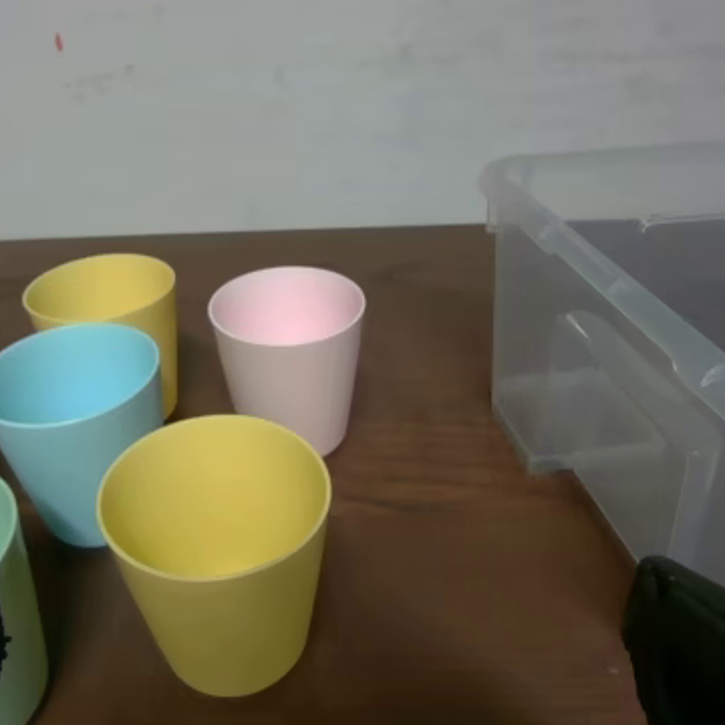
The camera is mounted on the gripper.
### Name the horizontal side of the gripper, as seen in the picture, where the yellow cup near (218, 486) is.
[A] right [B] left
B

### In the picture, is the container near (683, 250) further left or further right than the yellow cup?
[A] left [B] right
B

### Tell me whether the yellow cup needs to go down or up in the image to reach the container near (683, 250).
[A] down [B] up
B

